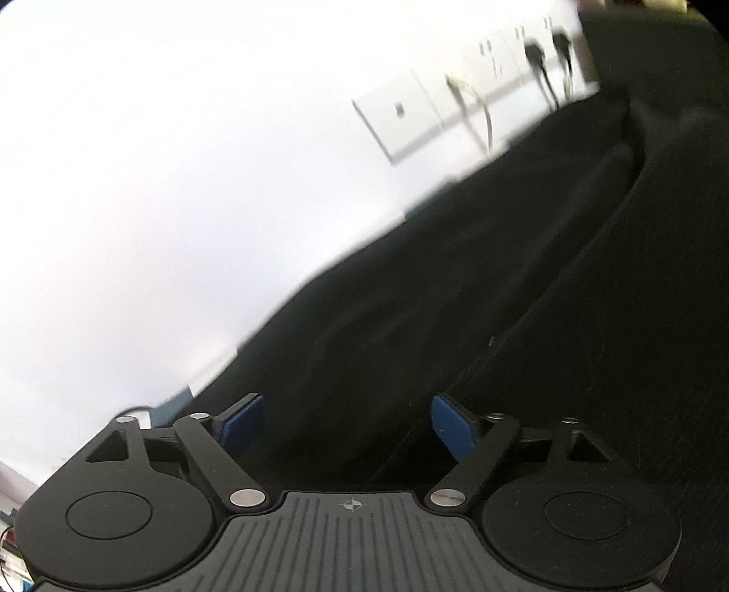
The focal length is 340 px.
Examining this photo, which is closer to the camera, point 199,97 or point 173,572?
point 173,572

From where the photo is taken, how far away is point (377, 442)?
0.764 feet

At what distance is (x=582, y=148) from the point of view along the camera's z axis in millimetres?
280

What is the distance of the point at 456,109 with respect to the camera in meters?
0.371

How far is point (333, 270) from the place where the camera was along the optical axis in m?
0.371

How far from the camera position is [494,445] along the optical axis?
75 millimetres

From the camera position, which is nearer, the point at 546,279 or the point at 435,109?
the point at 546,279

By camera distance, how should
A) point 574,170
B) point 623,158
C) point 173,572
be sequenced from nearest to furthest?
point 173,572 < point 623,158 < point 574,170

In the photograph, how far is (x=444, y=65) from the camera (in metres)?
0.334

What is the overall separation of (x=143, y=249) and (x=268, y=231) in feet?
0.504

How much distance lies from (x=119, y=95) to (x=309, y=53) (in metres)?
0.212

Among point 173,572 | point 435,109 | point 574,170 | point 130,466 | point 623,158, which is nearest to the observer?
point 173,572

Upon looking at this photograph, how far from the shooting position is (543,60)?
0.344 m

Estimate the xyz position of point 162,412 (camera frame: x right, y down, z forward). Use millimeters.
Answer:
(-279, 141, 451)

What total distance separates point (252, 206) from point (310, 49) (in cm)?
19.5

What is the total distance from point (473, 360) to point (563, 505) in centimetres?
16.6

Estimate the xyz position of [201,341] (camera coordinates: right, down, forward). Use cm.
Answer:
(-19.6, 3.1, 43.2)

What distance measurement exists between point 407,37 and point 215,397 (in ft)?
1.613

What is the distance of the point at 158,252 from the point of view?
35.6cm

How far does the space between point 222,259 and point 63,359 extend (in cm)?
29.0

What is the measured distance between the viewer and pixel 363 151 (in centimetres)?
37.3

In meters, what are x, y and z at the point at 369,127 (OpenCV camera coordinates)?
(0.026, -0.224, 0.359)
